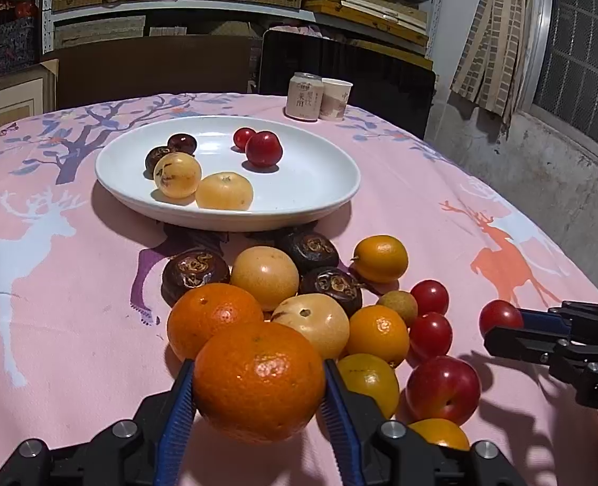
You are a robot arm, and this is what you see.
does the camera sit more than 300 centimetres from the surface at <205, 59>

no

